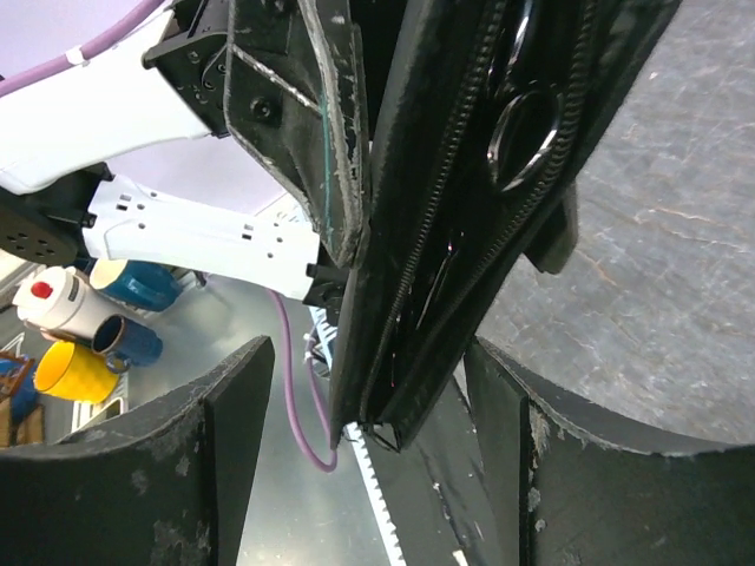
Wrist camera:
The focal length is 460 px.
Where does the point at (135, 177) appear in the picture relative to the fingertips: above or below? In the picture, the point at (135, 177) is above the fingertips.
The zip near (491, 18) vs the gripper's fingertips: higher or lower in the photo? The zip near (491, 18) is higher in the photo.
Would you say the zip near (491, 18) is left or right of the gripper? That's right.
